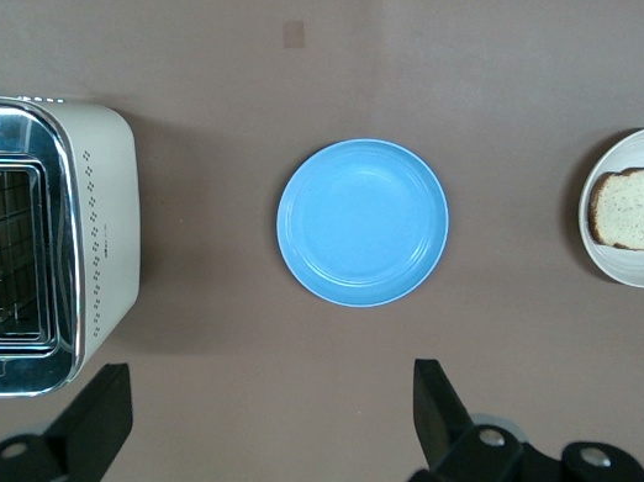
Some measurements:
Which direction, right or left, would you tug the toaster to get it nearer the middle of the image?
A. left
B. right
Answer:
B. right
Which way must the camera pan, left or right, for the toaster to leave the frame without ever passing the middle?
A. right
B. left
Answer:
A. right
